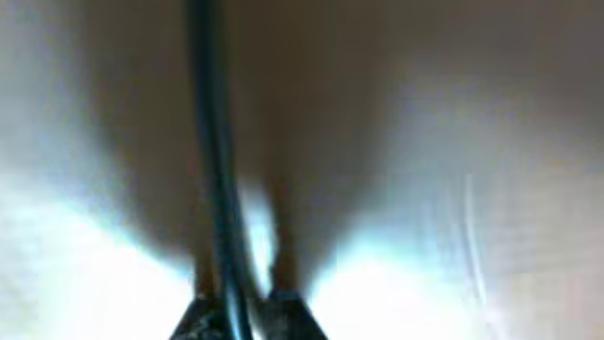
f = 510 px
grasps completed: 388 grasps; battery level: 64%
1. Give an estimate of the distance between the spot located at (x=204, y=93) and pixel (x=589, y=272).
approximately 76 mm
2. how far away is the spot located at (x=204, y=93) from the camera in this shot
approximately 75 mm
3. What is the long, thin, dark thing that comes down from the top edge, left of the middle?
It looks like a cable
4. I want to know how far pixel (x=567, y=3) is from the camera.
approximately 75 mm
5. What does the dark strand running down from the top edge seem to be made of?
Rubber or plastic, it seems
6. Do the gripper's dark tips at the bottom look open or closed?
Nearly closed
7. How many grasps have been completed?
388 grasps
